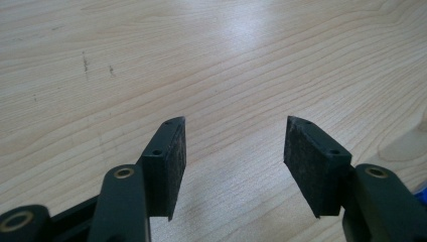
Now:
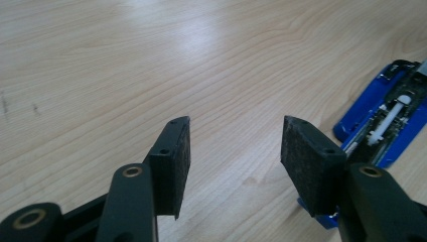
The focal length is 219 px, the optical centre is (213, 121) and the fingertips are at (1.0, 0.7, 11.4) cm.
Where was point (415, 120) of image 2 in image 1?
out of view
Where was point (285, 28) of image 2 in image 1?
[375, 9]
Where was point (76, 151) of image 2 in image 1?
[147, 115]
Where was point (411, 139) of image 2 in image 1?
out of view
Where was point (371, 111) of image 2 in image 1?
out of view
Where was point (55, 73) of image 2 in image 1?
[130, 38]
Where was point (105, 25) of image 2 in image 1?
out of view
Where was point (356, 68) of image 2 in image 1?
out of view
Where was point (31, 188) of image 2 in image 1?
[106, 144]
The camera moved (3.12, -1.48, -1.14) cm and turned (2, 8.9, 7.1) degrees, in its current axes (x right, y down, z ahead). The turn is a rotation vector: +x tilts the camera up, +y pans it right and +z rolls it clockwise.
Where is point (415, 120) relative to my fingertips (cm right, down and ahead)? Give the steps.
Same point in image 1: out of view, so can't triangulate
Estimated depth ≈ 18.6 cm
Right of the camera = (x - centre x) · depth / focal length = (415 - 213) · 18.6 / 219 = 17.2 cm
Down from the camera = (y - centre y) · depth / focal length = (120 - 121) · 18.6 / 219 = -0.1 cm
Offset = (right, down, depth) - fingertips = (17.2, -0.1, 18.6) - (1.0, 0.7, 11.4) = (16.2, -0.8, 7.2) cm
Between the fingers? no
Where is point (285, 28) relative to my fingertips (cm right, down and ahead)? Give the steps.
Same point in image 1: (375, 9)
Lens distortion: small
Corrected for the turn = (375, 9) rotated by (-2, -8.9, -7.1) degrees = (313, 13)
Parallax in x = 313 - 285 = 28 px
Pixels from centre = 313 - 213 = 100 px
Depth = (focal length · move right - pixels from centre · move ahead) / parallax = (219 · 3.12 - 100 · (-1.14)) / 28 = (683.28 - (-114)) / 28 = 797.28 / 28 = 28.5 cm
Right of the camera = (x - centre x) · depth / focal length = (285 - 213) · 28.5 / 219 = 9.4 cm
Down from the camera = (y - centre y) · depth / focal length = (28 - 121) · 28.5 / 219 = -12.1 cm
Offset = (right, down, depth) - fingertips = (9.4, -12.1, 28.5) - (1.0, 0.7, 11.4) = (8.4, -12.8, 17.1) cm
Between the fingers? no
